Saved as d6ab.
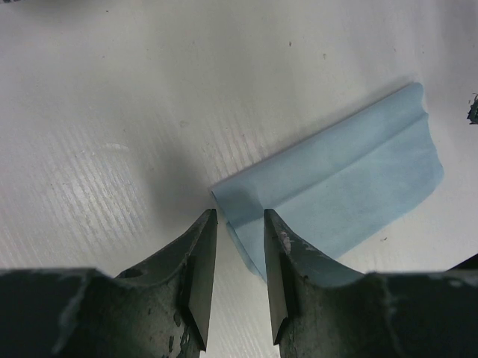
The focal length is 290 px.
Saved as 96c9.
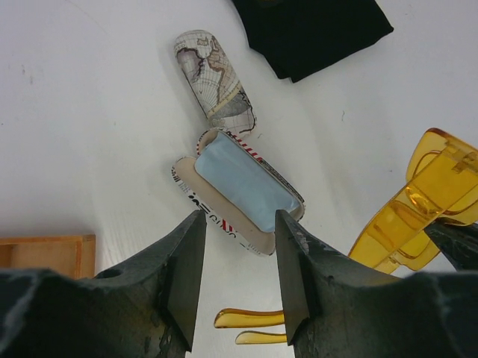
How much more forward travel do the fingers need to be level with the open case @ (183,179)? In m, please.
The open case @ (183,179): 0.129 metres.
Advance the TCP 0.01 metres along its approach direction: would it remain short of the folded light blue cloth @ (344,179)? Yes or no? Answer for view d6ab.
yes
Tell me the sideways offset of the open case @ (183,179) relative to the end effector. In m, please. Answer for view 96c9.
Roughly 0.064 metres left for the open case @ (183,179).
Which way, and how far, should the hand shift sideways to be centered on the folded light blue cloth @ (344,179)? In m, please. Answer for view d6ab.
That's 0.061 metres right.
